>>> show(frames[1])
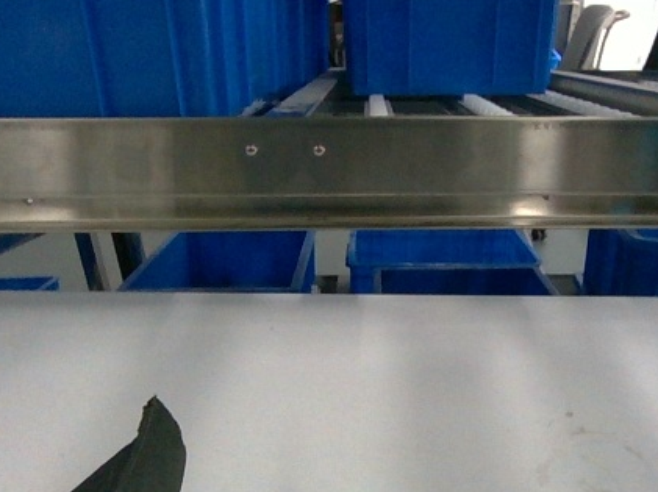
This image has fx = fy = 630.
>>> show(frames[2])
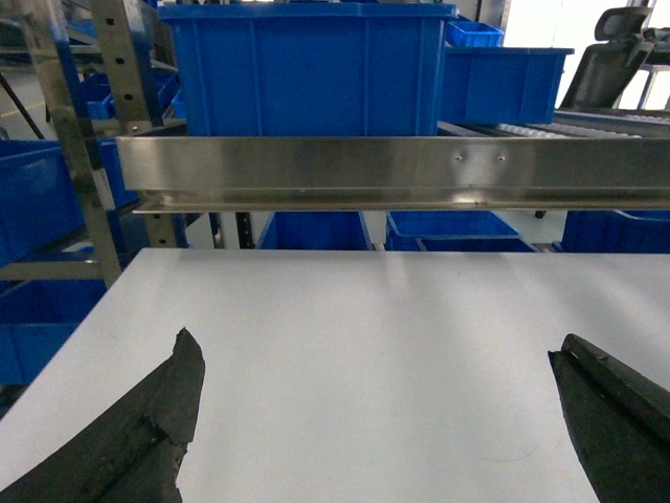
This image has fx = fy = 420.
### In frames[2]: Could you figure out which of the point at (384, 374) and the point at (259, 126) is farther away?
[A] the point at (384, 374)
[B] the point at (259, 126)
[B]

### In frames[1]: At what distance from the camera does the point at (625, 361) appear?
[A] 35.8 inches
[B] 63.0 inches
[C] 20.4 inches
[C]

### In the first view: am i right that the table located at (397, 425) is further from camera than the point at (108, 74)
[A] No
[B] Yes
[A]

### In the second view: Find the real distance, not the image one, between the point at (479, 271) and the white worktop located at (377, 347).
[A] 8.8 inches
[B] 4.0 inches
[A]

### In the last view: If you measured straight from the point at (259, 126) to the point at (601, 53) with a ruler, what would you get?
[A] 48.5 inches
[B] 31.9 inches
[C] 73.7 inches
[C]

